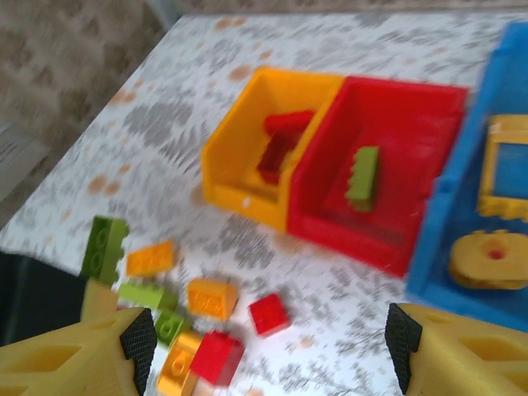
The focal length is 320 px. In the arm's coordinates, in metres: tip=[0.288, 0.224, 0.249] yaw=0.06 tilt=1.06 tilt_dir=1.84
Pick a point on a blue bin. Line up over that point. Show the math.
Blue bin: pixel (437, 239)
Spot straight below the gripper: (361, 378)
Offset right in the picture ≈ 0.074 m
Offset up in the picture ≈ 0.073 m
Picture right, in the arm's axes = (cos(yaw), sin(yaw)) = (cos(0.06), sin(0.06)) = (0.998, 0.060)
Picture up, in the arm's axes = (-sin(yaw), cos(yaw)) = (-0.060, 0.998)
Move = offset right × picture right + offset up × picture up = 0.074 × (0.998, 0.060) + 0.073 × (-0.060, 0.998) = (0.069, 0.077) m
Target = tip + move = (0.288, 0.224) + (0.069, 0.077) = (0.357, 0.301) m
Distance to move = √(0.069² + 0.077²) = 0.103 m
Lined up before the move (within 0.02 m)? 0.103 ≥ 0.02, so no
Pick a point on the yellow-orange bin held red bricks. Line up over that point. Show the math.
Yellow-orange bin held red bricks: pixel (280, 144)
Spot straight below the gripper: (361, 378)
Offset right in the picture ≈ -0.053 m
Offset up in the picture ≈ 0.265 m
Picture right, in the arm's axes = (cos(yaw), sin(yaw)) = (cos(0.06), sin(0.06)) = (0.998, 0.060)
Picture up, in the arm's axes = (-sin(yaw), cos(yaw)) = (-0.060, 0.998)
Move = offset right × picture right + offset up × picture up = -0.053 × (0.998, 0.060) + 0.265 × (-0.060, 0.998) = (-0.069, 0.261) m
Target = tip + move = (0.288, 0.224) + (-0.069, 0.261) = (0.219, 0.485) m
Distance to move = √((-0.069)² + 0.261²) = 0.270 m
Lined up before the move (within 0.02 m)? 0.270 ≥ 0.02, so no
